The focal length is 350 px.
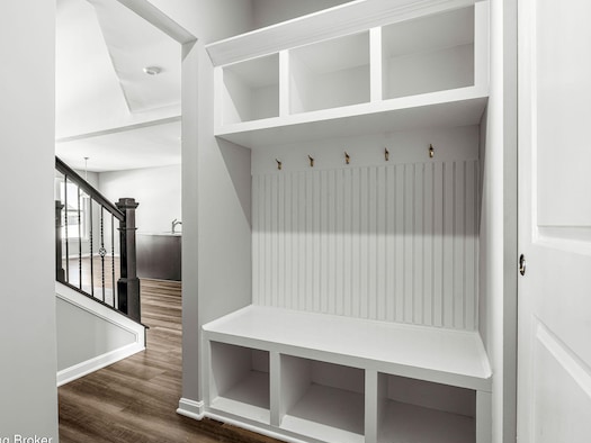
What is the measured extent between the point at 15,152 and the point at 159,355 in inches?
84.3

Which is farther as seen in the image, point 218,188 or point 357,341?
point 218,188

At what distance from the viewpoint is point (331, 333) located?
1.85m

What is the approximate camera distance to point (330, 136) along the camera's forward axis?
6.84 feet

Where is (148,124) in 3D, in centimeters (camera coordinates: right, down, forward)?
(-174, -114, 409)

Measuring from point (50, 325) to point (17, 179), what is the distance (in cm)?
48

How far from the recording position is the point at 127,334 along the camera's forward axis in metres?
2.77

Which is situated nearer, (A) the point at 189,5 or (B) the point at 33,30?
(B) the point at 33,30

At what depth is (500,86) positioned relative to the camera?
3.70 feet

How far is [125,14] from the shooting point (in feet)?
7.99

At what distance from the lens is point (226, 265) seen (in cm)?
213

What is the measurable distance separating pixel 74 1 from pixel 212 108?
1607 mm

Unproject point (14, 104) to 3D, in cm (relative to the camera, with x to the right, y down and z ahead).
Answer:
(-84, -35, 103)

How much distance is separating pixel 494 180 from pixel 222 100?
146 centimetres

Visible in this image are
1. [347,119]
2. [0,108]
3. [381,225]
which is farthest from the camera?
[381,225]

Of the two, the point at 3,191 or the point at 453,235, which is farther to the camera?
the point at 453,235

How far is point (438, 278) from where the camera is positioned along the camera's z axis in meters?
1.90

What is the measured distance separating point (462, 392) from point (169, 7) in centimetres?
244

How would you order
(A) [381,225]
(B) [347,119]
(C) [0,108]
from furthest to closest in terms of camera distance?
(A) [381,225]
(B) [347,119]
(C) [0,108]

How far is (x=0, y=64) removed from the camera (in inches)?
39.3

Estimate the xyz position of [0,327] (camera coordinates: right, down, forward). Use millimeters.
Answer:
(-865, 312, 1006)

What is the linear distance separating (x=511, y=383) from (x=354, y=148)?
4.58 ft

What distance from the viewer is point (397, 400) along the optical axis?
199 cm
